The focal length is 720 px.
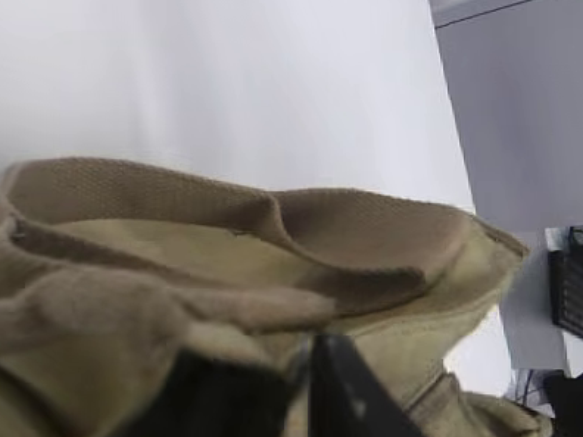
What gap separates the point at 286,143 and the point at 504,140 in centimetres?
65.2

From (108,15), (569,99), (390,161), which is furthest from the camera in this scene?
(569,99)

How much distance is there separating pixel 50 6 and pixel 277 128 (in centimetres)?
15.2

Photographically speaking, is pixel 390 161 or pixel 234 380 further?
pixel 390 161

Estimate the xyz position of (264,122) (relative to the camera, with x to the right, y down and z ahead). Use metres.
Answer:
(-0.015, -0.052, 0.386)

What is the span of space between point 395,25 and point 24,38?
0.337 m

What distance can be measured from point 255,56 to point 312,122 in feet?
0.203

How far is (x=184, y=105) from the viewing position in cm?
33.4

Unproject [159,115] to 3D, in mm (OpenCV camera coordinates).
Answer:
(-59, -46, 319)

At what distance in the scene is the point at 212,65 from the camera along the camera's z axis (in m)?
0.355

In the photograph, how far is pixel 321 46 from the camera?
445 millimetres

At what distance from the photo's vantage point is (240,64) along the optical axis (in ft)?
1.226

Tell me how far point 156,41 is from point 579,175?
2.552 feet

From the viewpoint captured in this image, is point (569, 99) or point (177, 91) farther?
point (569, 99)

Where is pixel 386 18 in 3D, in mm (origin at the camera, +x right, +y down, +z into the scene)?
(69, -147, 529)

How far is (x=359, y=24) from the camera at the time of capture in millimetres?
491

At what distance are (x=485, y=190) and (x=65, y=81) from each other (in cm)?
83.9

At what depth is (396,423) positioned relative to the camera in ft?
0.293

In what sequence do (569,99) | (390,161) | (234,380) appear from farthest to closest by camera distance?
(569,99) → (390,161) → (234,380)

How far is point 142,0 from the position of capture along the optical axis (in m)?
0.316

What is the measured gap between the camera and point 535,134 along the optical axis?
37.81 inches

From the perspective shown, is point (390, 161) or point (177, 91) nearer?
point (177, 91)

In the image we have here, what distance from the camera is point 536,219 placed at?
1.027 m
